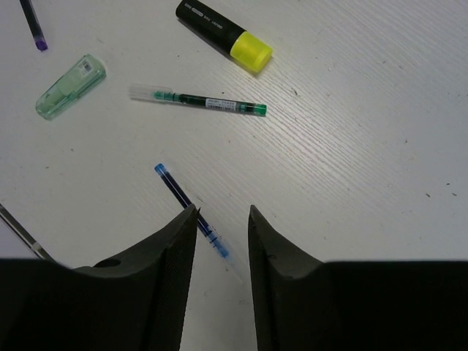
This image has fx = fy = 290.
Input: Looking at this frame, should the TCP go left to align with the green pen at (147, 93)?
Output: yes
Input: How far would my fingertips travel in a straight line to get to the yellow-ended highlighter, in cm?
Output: 19.0 cm
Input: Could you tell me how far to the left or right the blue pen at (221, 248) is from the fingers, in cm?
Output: left 0.6 cm
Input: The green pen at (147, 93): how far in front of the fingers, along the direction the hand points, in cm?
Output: 17.2 cm
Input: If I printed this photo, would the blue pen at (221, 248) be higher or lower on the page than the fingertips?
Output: lower
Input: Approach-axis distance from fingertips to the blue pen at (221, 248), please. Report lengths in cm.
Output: 4.3 cm
